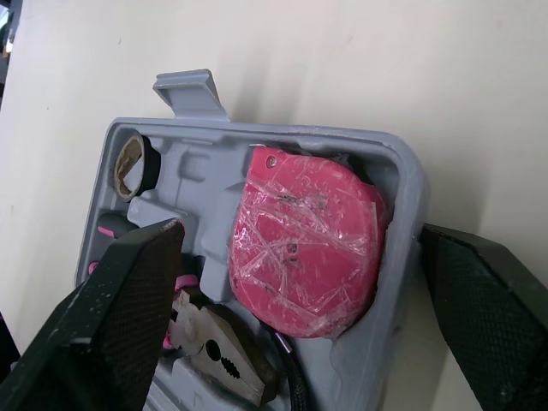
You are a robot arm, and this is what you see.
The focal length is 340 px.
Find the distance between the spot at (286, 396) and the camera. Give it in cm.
11.8
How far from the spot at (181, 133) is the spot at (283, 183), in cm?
7.5
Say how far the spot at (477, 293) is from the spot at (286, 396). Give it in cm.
7.9
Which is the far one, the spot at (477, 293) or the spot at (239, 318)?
spot at (239, 318)
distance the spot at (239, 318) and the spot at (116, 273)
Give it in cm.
7.6
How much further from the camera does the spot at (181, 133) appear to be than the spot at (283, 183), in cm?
5.1
